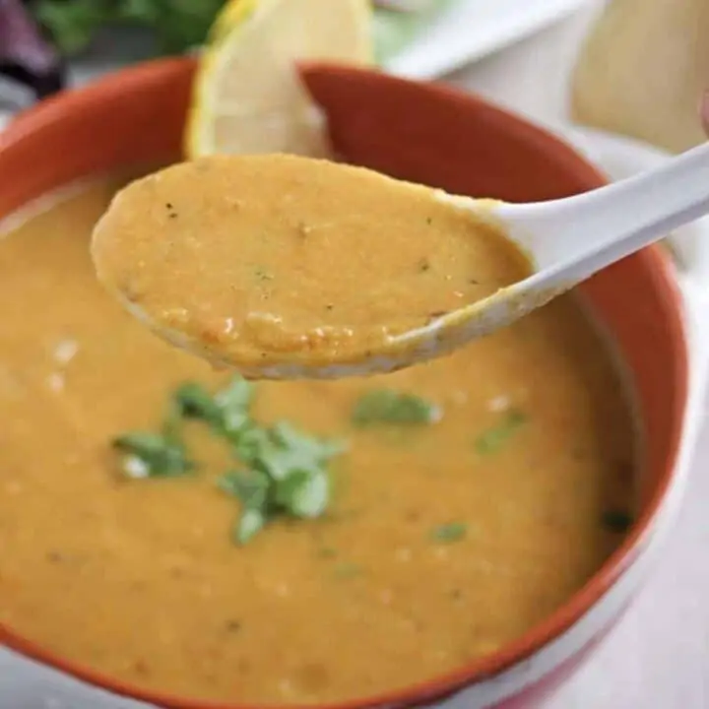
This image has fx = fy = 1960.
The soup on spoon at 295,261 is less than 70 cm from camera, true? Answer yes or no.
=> yes
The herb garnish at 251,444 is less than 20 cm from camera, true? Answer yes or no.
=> no
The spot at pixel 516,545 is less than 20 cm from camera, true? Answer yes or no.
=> no
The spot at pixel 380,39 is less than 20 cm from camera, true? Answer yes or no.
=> no
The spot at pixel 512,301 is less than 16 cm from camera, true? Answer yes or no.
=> no
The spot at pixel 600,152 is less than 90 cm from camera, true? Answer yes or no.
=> yes
